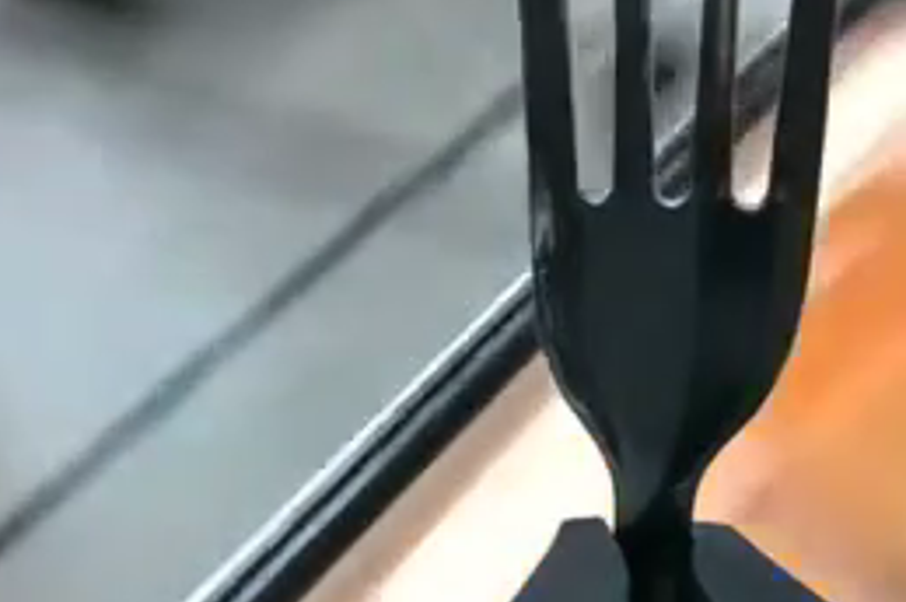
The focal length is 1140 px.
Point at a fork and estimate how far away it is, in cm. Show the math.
Pixel: (669, 267)
Edges: (533, 229), (813, 229)
Apparent span = 813 − 533 = 280 px
Physical span ≈ 2.5 cm
Distance from the camera = focal length × physical span / apparent span = 1140 × 2.5 / 280 = 10.2 cm
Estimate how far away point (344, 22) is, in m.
2.929
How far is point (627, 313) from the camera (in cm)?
10.4
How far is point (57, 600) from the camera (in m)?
1.738
